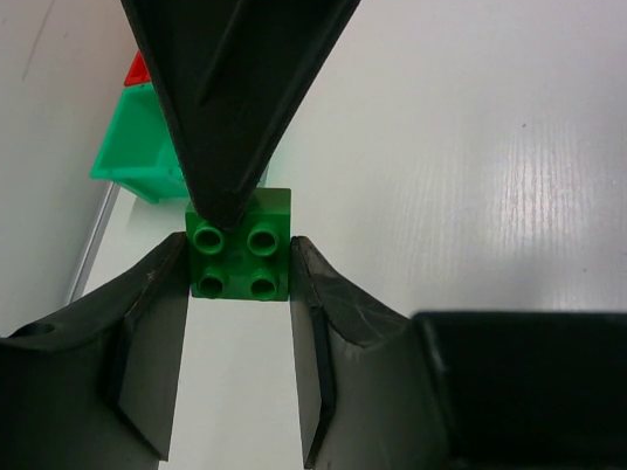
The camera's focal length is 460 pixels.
> Range to the smaller green brick? (in centimeters) No need to be exact. Leave out the unit.
14
